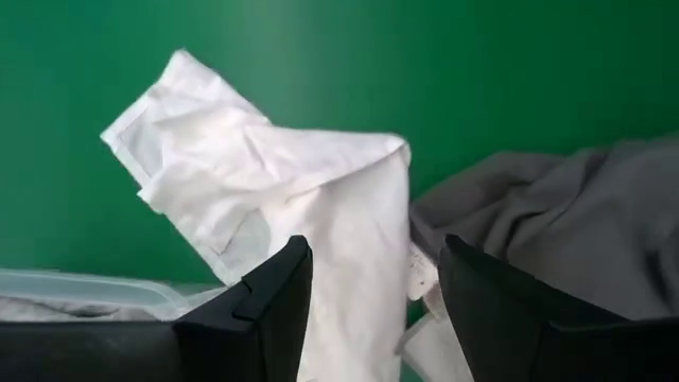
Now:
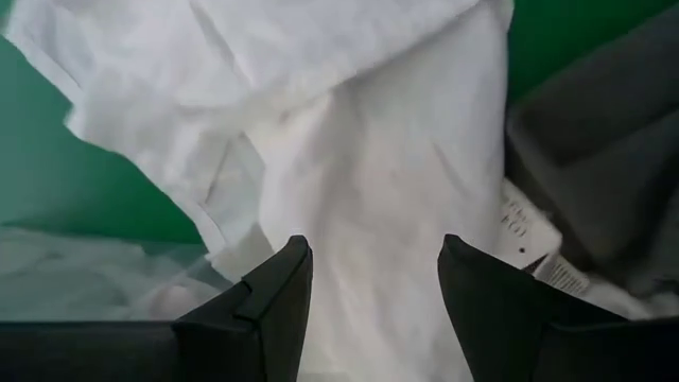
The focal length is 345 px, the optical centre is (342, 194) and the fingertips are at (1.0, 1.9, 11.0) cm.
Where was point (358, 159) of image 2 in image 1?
[332, 226]
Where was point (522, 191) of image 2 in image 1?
[420, 248]
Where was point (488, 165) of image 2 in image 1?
[402, 232]
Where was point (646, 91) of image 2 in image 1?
[473, 198]
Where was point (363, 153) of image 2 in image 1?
[334, 221]
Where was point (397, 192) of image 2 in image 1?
[353, 247]
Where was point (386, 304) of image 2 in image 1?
[344, 316]
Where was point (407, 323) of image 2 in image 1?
[357, 330]
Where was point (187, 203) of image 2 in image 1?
[208, 253]
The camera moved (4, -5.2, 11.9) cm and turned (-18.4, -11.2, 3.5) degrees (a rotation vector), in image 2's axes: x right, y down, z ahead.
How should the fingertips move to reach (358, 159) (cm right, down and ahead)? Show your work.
Match in image 1: (332, 226)
Lens distortion: small
Without the rotation = (332, 226) rotated by (18.4, 11.2, -3.5) degrees = (400, 112)
Disparity in y = 112 - 159 = -47 px
Pixels from centre = 112 - 194 = -82 px
Depth = (focal length × move down - pixels from centre × move ahead) / disparity = (345 × (-5.2) - (-82) × 11.9) / (-47) = (-1794 - (-975.8)) / (-47) = -818.2 / (-47) = 17.4 cm
Right of the camera = (x - centre x) × depth / focal length = (358 - 342) × 17.4 / 345 = 0.8 cm
Down from the camera = (y - centre y) × depth / focal length = (159 - 194) × 17.4 / 345 = -1.8 cm
Offset = (right, down, depth) - fingertips = (0.8, -1.8, 17.4) - (1.0, 1.9, 11.0) = (-0.2, -3.7, 6.4) cm
Between the fingers? no
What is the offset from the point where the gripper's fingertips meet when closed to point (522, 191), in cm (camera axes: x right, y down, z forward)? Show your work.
Match in image 1: (420, 248)
Lens distortion: small
Without the rotation = (420, 248) rotated by (18.4, 11.2, -3.5) degrees = (496, 128)
Disparity in y = 128 - 191 = -63 px
Pixels from centre = 128 - 194 = -66 px
Depth = (focal length × move down - pixels from centre × move ahead) / disparity = (345 × (-5.2) - (-66) × 11.9) / (-63) = (-1794 - (-785.4)) / (-63) = -1008.6 / (-63) = 16.0 cm
Right of the camera = (x - centre x) × depth / focal length = (522 - 342) × 16.0 / 345 = 8.3 cm
Down from the camera = (y - centre y) × depth / focal length = (191 - 194) × 16.0 / 345 = -0.1 cm
Offset = (right, down, depth) - fingertips = (8.3, -0.1, 16.0) - (1.0, 1.9, 11.0) = (7.3, -2.0, 5.0) cm
Between the fingers? no
